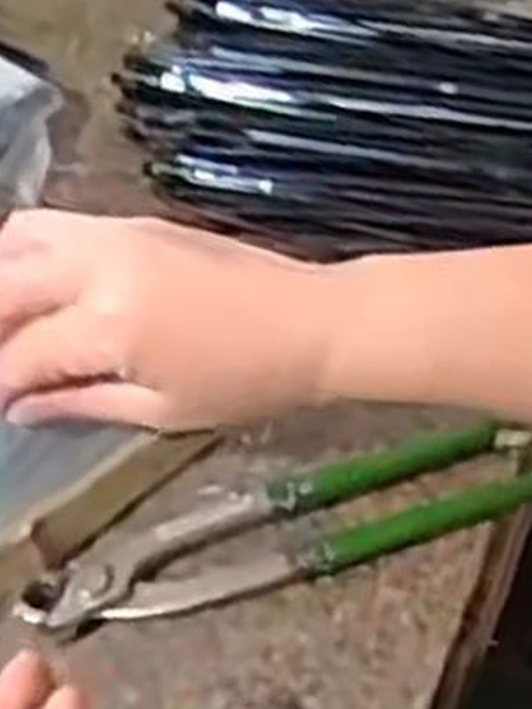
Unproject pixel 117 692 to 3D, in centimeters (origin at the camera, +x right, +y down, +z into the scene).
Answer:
(-5.1, 11.7, 47.6)

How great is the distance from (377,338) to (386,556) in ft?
0.32

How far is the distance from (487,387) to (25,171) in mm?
258

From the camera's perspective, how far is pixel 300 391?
0.45 metres

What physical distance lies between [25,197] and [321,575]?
225 millimetres

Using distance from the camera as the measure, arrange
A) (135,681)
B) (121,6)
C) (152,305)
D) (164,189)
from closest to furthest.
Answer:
1. (152,305)
2. (135,681)
3. (164,189)
4. (121,6)

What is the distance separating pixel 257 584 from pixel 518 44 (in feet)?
0.96

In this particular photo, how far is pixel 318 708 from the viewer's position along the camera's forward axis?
0.47 m

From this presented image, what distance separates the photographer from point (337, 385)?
17.63 inches

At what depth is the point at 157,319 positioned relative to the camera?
0.43 metres

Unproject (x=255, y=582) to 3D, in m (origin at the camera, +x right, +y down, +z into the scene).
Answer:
(-0.004, 0.082, 0.492)

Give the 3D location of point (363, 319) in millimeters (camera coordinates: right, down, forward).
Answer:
(31, -11, 438)

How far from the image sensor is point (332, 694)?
18.45 inches

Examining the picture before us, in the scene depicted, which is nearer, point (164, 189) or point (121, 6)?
point (164, 189)

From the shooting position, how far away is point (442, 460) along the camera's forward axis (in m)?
0.52

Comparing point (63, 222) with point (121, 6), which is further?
point (121, 6)

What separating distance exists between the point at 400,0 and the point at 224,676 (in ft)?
1.10

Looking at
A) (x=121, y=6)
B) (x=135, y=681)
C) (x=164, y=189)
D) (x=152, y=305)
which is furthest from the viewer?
(x=121, y=6)

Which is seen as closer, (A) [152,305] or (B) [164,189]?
(A) [152,305]

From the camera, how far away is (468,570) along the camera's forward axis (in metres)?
0.50

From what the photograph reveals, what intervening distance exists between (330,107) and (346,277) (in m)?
0.19

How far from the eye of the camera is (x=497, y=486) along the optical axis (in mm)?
501

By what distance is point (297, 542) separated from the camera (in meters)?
0.51
